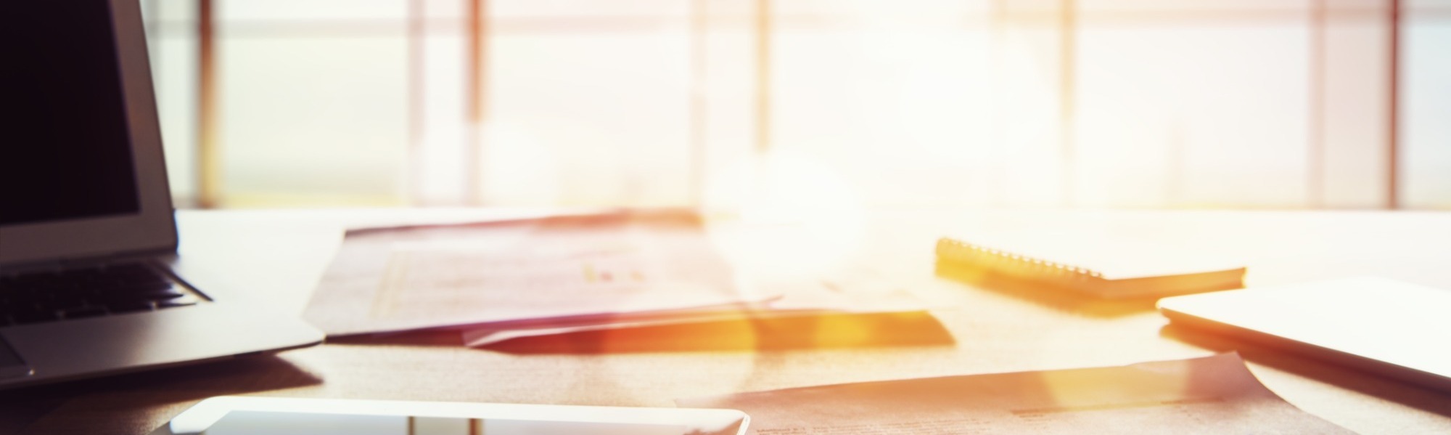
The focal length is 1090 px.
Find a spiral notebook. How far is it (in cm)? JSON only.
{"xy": [1092, 267], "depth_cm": 66.1}
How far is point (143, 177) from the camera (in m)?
0.694
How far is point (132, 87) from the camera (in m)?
0.692
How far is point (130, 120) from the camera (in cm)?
69.0
